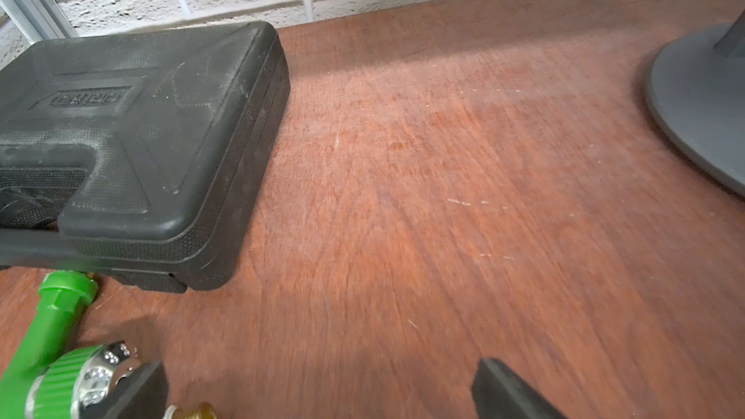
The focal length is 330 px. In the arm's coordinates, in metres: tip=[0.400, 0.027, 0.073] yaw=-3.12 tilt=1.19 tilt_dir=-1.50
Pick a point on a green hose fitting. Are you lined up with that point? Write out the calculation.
Green hose fitting: pixel (67, 289)
Going straight down, the gripper lands at: (345, 405)
Error right in the image: about -0.148 m
Error up in the image: about 0.051 m
Image right, in the arm's axes = (cos(yaw), sin(yaw)) = (cos(-3.12), sin(-3.12)) = (-1.000, -0.022)
Image up, in the arm's axes = (-sin(yaw), cos(yaw)) = (0.022, -1.000)
Move = error right * image right + error up * image up = -0.148 * (-1.000, -0.022) + 0.051 * (0.022, -1.000) = (0.149, -0.048) m
Target = tip + move = (0.400, 0.027) + (0.149, -0.048) = (0.549, -0.021) m
Length of the move = sqrt(0.149^2 + (-0.048)^2) = 0.157 m
Lined up (within 0.02 m)? 0.157 >= 0.02, so no
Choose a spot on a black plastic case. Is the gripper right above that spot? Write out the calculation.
Black plastic case: pixel (96, 164)
Going straight down, the gripper lands at: (345, 405)
Error right in the image: about -0.122 m
Error up in the image: about 0.096 m
Image right, in the arm's axes = (cos(yaw), sin(yaw)) = (cos(-3.12), sin(-3.12)) = (-1.000, -0.022)
Image up, in the arm's axes = (-sin(yaw), cos(yaw)) = (0.022, -1.000)
Move = error right * image right + error up * image up = -0.122 * (-1.000, -0.022) + 0.096 * (0.022, -1.000) = (0.124, -0.093) m
Target = tip + move = (0.400, 0.027) + (0.124, -0.093) = (0.524, -0.066) m
Length of the move = sqrt(0.124^2 + (-0.093)^2) = 0.155 m
Lined up (within 0.02 m)? 0.155 >= 0.02, so no
